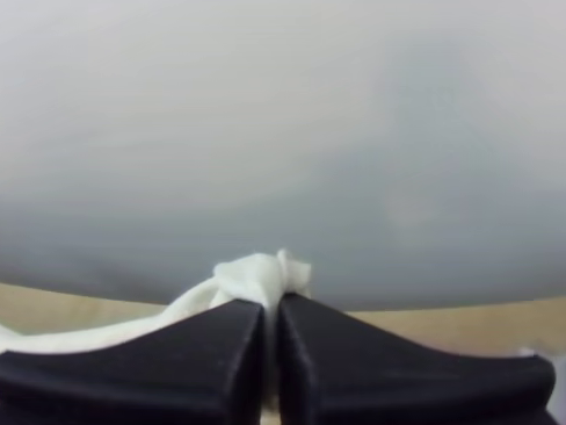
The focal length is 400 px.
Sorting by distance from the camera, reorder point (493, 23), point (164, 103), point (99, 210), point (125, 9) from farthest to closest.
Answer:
point (99, 210) > point (164, 103) > point (125, 9) > point (493, 23)

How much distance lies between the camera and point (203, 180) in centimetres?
40.2

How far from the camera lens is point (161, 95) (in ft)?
1.111

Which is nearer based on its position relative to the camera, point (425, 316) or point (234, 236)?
point (425, 316)

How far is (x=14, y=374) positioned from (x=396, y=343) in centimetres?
5.6

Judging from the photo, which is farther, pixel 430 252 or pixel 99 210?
pixel 99 210

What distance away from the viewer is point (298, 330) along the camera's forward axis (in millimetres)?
69

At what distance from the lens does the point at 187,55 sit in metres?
0.306

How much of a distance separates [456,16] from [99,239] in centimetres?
50.3

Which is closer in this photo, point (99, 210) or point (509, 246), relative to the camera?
point (509, 246)

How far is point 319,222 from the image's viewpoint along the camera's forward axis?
412mm

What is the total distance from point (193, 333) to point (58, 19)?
0.355 m

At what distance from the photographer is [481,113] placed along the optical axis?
293 millimetres

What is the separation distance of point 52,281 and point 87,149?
386mm

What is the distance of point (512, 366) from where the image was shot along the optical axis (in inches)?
1.64

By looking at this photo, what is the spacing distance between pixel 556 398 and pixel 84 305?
0.411m

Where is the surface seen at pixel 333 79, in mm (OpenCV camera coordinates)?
(40, -105, 301)

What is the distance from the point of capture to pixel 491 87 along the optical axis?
0.276 meters

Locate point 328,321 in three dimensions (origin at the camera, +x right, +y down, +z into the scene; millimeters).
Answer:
(9, 21, 74)

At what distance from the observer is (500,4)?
22.7 cm

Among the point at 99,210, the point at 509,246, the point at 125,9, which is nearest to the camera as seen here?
the point at 125,9

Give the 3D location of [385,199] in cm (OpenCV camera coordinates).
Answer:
(9.9, -1.2, 37.6)

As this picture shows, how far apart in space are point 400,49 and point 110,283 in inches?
21.40
